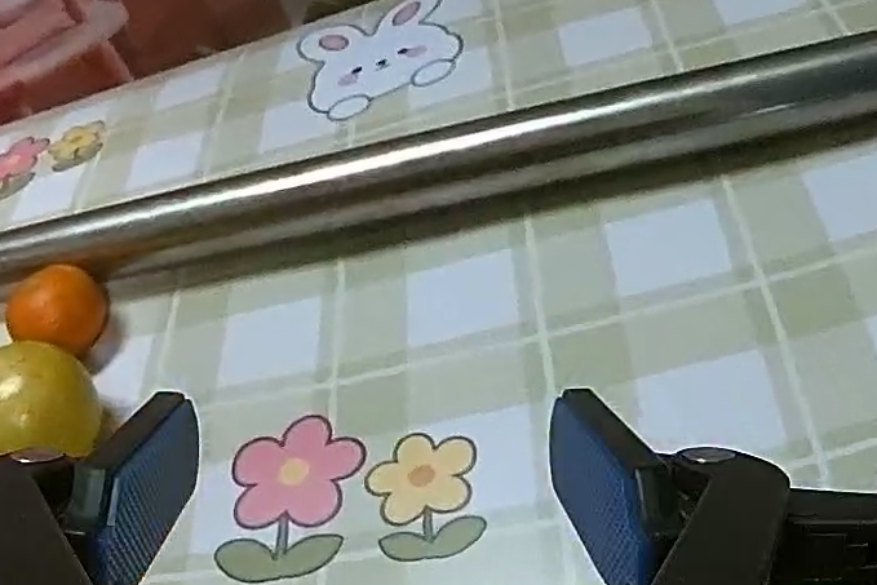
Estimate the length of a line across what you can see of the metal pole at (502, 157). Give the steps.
True size: about 2.6 cm
Opposite edges: (493, 118), (511, 195)
Size in the image = sqrt((511 - 493)^2 + (195 - 118)^2) = 79 px
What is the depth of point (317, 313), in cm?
31.9
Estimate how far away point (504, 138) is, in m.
0.310
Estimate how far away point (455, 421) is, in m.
0.266
